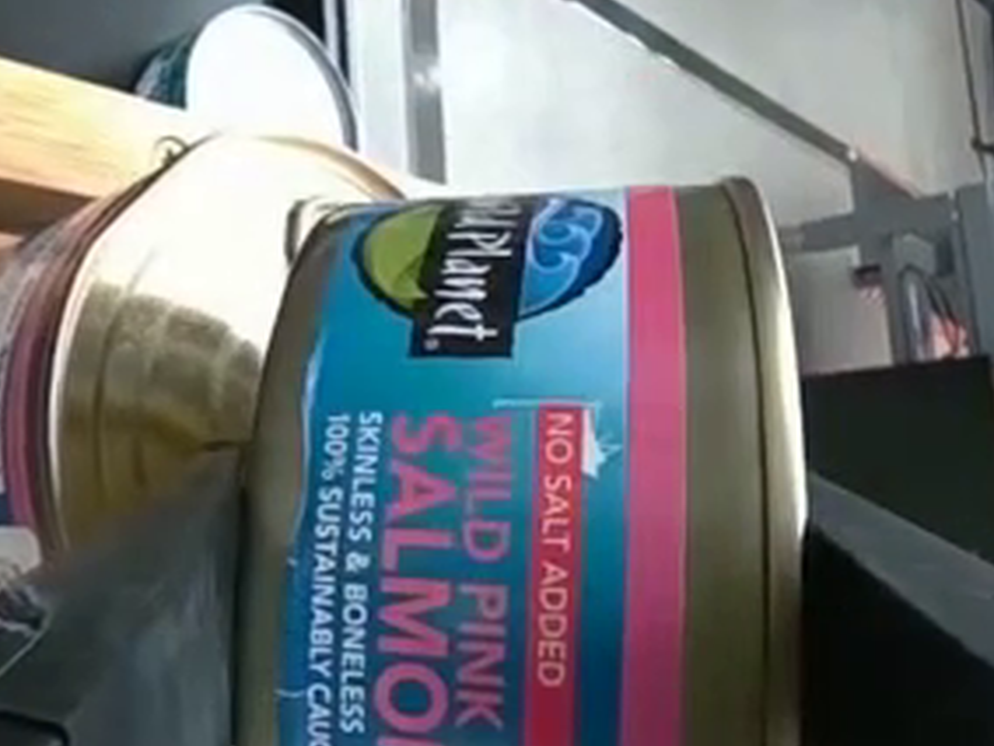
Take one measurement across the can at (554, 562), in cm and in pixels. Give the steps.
Actual span ≈ 4.3 cm
Opposite edges: (246, 562), (799, 562)
Apparent span = 799 − 246 = 553 px
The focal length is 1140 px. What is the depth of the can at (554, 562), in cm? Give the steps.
Distance from the camera = focal length × actual span / apparent span = 1140 × 4.3 / 553 = 8.9 cm
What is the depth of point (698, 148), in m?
2.759
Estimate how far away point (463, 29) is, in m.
2.086
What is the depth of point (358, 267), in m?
0.102
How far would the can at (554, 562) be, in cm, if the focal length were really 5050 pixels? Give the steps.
Distance from the camera = focal length × actual span / apparent span = 5050 × 4.3 / 553 = 39.3 cm
